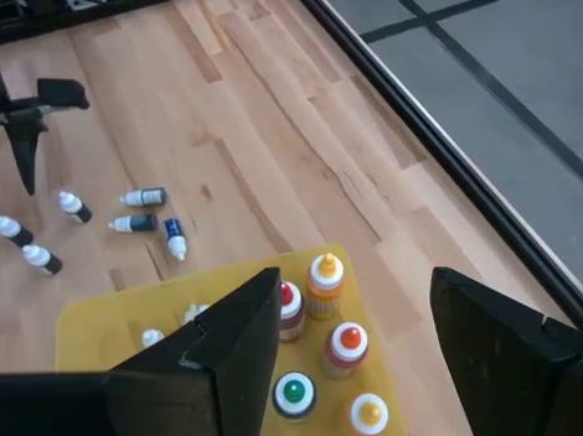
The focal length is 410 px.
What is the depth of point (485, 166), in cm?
161.8
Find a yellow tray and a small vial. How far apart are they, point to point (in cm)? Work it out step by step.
Yellow tray: pixel (107, 313), depth ≈ 36.6 cm
Small vial: pixel (71, 203), depth ≈ 41.8 cm
Gap across the image ≈ 12.2 cm
Depth gap = 41.8 - 36.6 = 5.2 cm
Distance = sqrt(gap across the image^2 + depth gap^2) = sqrt(12.2^2 + 5.2^2) = 13.3 cm
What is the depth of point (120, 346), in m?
0.387
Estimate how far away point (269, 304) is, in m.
0.087
